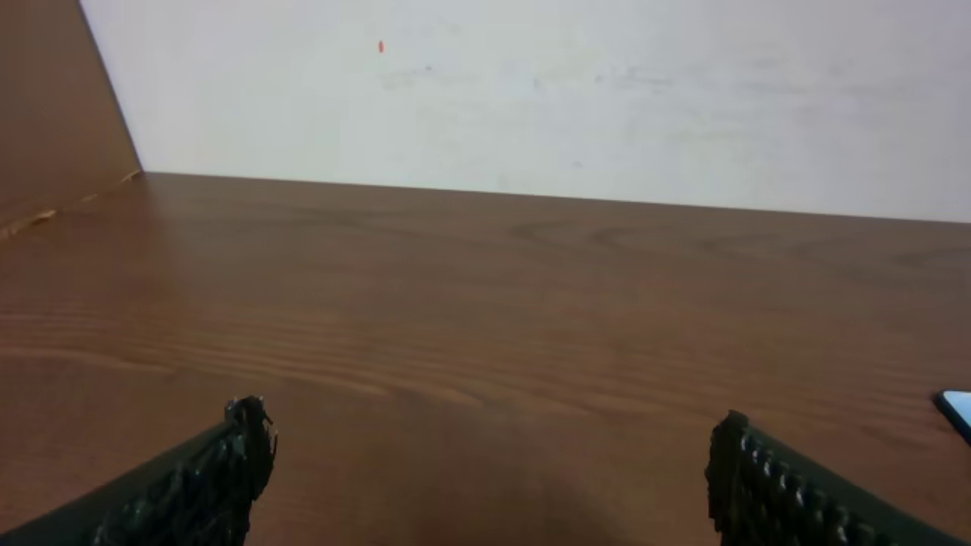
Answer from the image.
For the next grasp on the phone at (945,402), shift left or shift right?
Right.
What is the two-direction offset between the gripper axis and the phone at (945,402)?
Right: 0.300 m; down: 0.145 m.
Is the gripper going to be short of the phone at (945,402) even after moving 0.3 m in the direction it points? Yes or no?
No.
